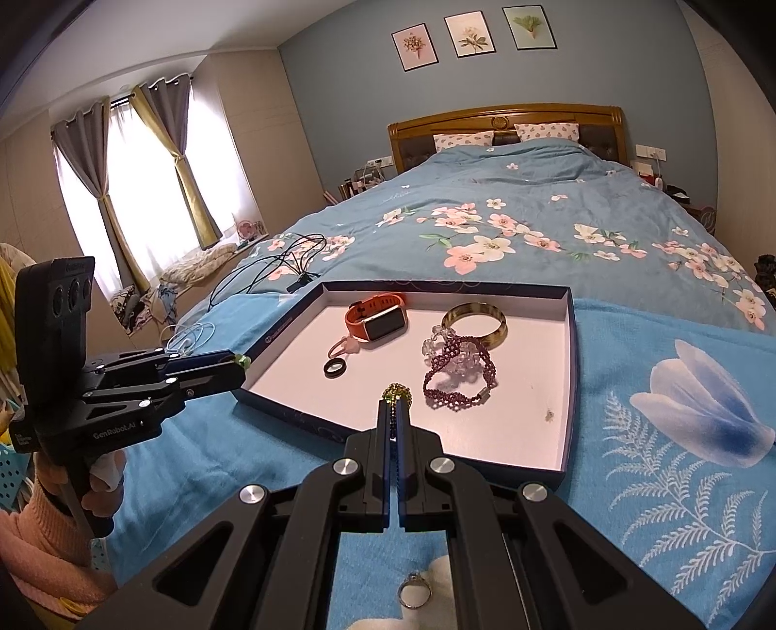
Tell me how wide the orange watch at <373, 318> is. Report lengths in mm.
62
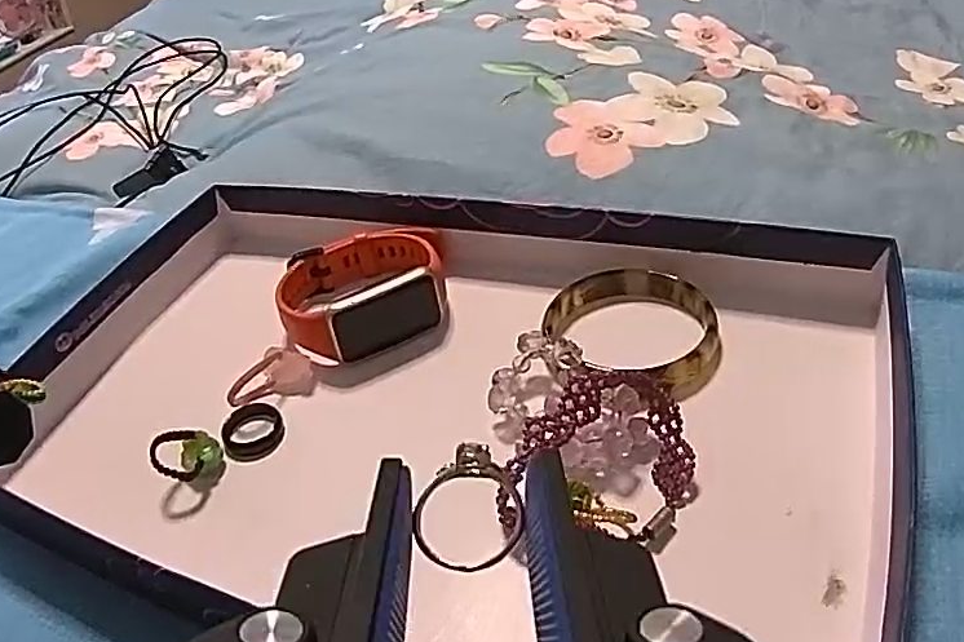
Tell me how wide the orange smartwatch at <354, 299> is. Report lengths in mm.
62
